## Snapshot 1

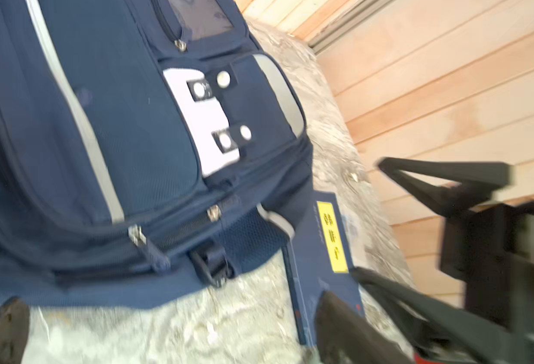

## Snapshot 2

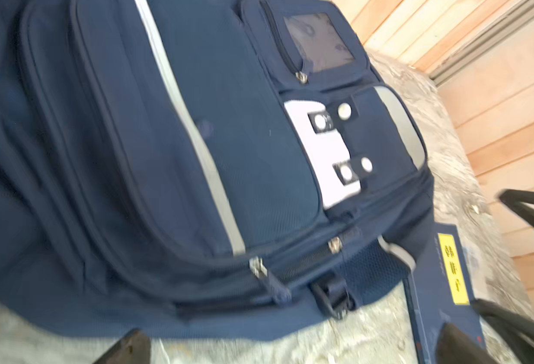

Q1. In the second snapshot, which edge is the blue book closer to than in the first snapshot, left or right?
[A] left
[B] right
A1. B

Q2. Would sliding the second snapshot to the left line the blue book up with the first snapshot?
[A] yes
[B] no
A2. A

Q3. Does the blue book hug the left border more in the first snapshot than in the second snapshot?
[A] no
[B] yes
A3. B

